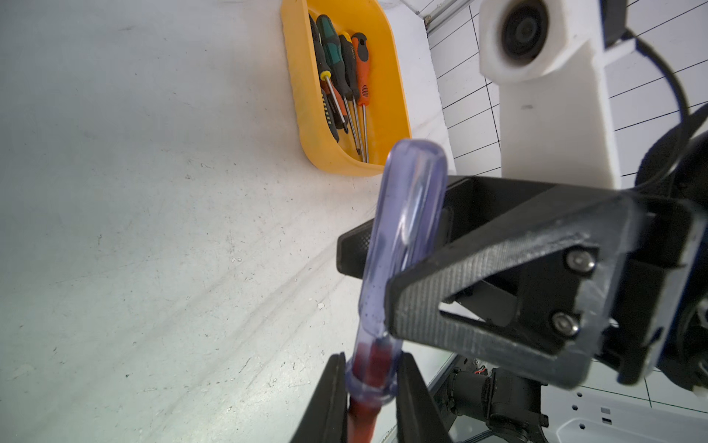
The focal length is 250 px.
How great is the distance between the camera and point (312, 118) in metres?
0.267

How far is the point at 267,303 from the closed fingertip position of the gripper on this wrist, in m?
0.181

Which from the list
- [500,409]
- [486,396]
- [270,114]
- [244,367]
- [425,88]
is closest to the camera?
[244,367]

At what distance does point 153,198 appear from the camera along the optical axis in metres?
0.196

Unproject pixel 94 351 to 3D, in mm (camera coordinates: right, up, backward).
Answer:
(-176, -79, -162)

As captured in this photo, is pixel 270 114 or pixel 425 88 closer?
pixel 270 114

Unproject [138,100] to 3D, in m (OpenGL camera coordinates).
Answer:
(-0.180, 0.090, -0.198)

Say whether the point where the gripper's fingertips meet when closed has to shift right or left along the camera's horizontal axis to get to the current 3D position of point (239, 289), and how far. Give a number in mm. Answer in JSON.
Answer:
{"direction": "left", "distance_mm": 115}

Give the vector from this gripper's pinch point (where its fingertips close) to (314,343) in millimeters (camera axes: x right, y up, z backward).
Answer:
(-54, -77, -181)

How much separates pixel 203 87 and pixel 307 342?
26.2 centimetres

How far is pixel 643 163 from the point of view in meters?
0.098

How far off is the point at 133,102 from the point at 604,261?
29.9 cm

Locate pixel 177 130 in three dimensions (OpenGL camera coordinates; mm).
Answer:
(-161, 73, -214)

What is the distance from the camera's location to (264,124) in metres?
0.274

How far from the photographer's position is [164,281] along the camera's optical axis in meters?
0.192

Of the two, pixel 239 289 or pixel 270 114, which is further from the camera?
pixel 270 114

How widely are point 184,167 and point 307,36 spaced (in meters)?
0.167

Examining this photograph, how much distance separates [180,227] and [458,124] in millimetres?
664

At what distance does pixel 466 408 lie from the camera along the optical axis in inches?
16.15

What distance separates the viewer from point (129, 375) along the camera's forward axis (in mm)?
171

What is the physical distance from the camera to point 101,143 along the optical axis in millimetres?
179

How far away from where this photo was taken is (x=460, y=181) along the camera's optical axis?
13.0 centimetres

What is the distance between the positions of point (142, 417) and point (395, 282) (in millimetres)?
222

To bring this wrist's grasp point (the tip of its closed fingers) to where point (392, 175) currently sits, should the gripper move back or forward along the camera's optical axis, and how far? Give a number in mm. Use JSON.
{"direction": "back", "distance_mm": 24}

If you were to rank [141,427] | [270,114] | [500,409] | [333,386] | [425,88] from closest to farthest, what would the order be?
[333,386]
[141,427]
[270,114]
[500,409]
[425,88]

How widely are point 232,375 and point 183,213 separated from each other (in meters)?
0.137
